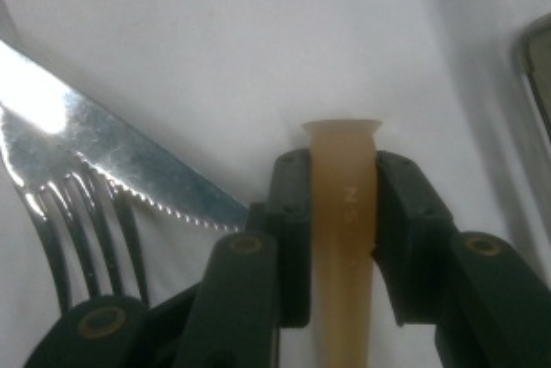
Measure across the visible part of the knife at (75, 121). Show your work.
Actual size ≈ 1.4 cm
Edges: (60, 144), (90, 99)
Apparent size = sqrt((90 - 60)^2 + (144 - 99)^2) = 54 px
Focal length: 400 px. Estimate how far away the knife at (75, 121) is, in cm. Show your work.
Distance = focal length * actual size / apparent size = 400 * 1.4 / 54 = 10.4 cm
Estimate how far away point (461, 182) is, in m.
0.119
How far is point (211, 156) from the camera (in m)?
0.110
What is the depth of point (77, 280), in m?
0.103
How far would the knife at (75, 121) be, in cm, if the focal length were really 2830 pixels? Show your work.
Distance = focal length * actual size / apparent size = 2830 * 1.4 / 54 = 73.4 cm
